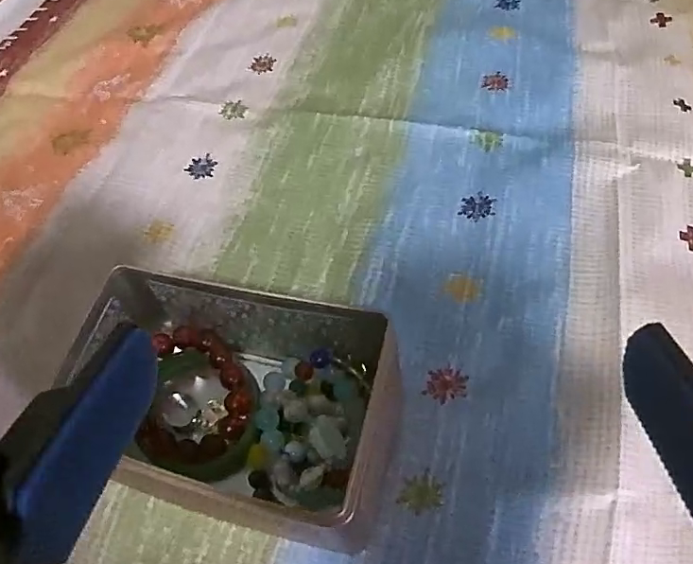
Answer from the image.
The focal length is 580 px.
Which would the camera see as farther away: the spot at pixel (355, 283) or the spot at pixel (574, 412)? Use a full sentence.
When the spot at pixel (355, 283) and the spot at pixel (574, 412) are compared by camera distance, the farther is the spot at pixel (355, 283).
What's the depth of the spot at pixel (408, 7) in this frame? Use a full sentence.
Relative to the camera, the spot at pixel (408, 7) sits at a depth of 18.8 inches.
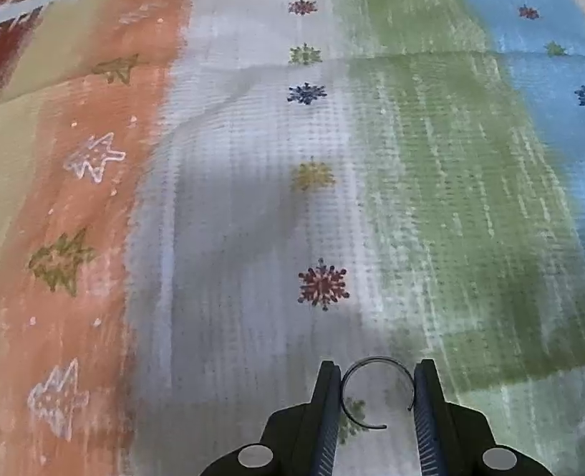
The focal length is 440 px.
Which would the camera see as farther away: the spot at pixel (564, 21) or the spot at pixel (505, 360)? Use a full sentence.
When the spot at pixel (564, 21) and the spot at pixel (505, 360) are compared by camera distance, the farther is the spot at pixel (564, 21).
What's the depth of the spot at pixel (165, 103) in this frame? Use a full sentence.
Relative to the camera, the spot at pixel (165, 103) sits at a depth of 10.4 inches.
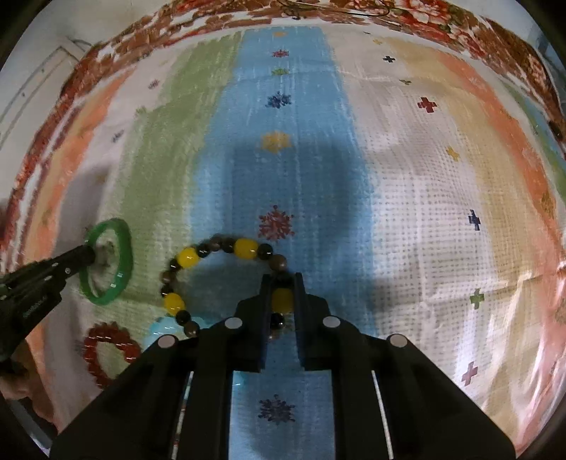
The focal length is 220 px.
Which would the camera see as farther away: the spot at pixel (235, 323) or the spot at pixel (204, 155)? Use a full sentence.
When the spot at pixel (235, 323) and the spot at pixel (204, 155) are compared by camera distance, the farther is the spot at pixel (204, 155).
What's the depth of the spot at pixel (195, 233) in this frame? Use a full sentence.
Relative to the camera, the spot at pixel (195, 233) sits at a depth of 5.4 inches.
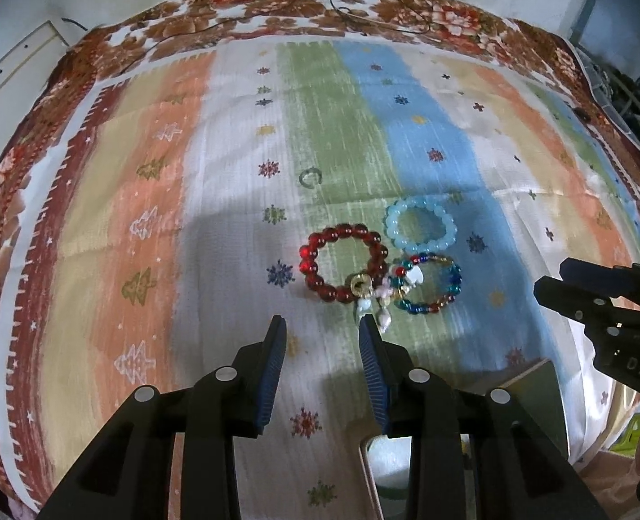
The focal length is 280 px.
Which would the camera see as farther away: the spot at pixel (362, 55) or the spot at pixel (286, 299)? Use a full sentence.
When the spot at pixel (362, 55) and the spot at pixel (286, 299) are compared by camera distance, the farther is the spot at pixel (362, 55).
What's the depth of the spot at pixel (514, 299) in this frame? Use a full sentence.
Relative to the camera, the spot at pixel (514, 299) sits at a depth of 8.8 inches.
